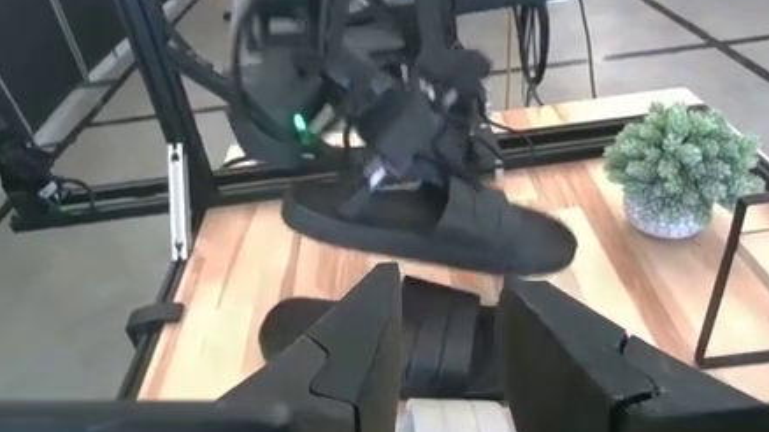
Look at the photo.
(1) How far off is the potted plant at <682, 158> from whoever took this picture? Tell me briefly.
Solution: The depth is 56.8 centimetres.
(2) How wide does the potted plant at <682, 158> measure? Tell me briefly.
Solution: 13.2 centimetres or so.
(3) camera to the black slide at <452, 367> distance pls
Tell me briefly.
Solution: 47.7 centimetres from the camera.
